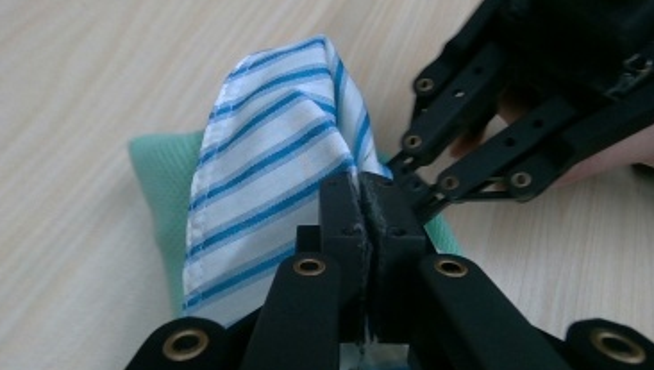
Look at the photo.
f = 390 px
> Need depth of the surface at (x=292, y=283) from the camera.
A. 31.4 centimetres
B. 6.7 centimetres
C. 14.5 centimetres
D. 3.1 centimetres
B.
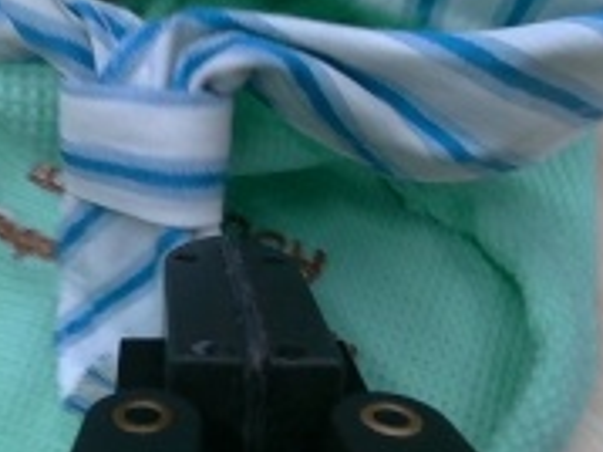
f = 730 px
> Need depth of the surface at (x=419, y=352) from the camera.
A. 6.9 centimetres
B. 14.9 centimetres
B.
